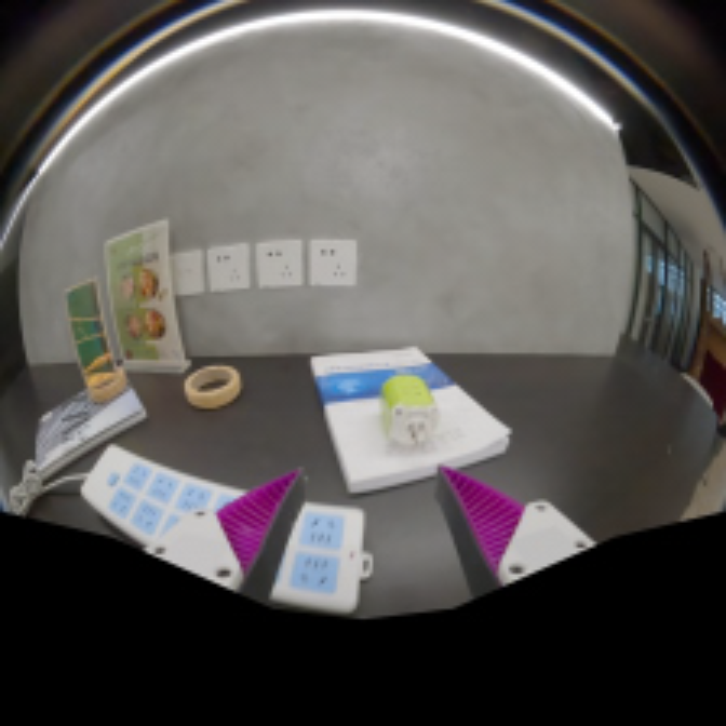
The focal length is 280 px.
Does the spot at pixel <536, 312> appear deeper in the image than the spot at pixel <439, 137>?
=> Yes
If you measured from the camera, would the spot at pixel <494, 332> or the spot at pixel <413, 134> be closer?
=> The spot at pixel <413, 134>
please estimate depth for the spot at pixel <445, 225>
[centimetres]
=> About 56.6 cm
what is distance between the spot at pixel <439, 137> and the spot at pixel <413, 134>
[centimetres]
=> About 6.2 cm
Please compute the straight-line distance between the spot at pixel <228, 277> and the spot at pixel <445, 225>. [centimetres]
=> About 49.9 cm
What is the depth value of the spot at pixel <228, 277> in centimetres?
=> About 56.1 cm
